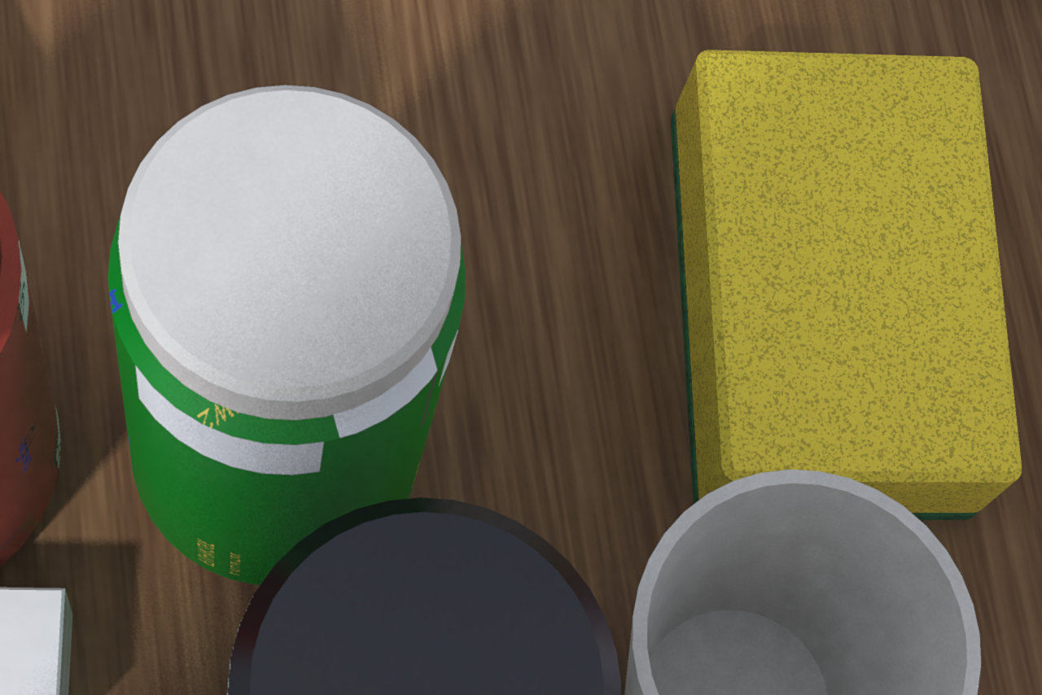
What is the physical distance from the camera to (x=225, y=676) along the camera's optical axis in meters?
0.527

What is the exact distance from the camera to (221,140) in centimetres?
42.1

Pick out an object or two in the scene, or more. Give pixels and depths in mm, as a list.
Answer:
- jar [281, 320]: 411 mm

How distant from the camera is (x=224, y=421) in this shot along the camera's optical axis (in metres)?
0.422

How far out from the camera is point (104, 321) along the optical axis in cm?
55.3

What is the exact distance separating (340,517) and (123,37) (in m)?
0.195

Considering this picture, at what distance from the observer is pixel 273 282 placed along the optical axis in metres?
0.413

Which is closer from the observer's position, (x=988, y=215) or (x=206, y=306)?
(x=206, y=306)

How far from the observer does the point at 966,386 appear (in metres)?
0.535

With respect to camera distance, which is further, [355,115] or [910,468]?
[910,468]

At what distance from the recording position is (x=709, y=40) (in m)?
0.599

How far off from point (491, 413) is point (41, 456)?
11.4 centimetres

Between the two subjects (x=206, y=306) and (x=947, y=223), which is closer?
(x=206, y=306)

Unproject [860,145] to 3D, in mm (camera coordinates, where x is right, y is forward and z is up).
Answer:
(83, 553, 49)

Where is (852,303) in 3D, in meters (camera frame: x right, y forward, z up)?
(0.079, 0.538, 0.011)

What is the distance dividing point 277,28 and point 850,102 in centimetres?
14.8

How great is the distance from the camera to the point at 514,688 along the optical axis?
0.423 meters

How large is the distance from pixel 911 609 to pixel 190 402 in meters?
0.170
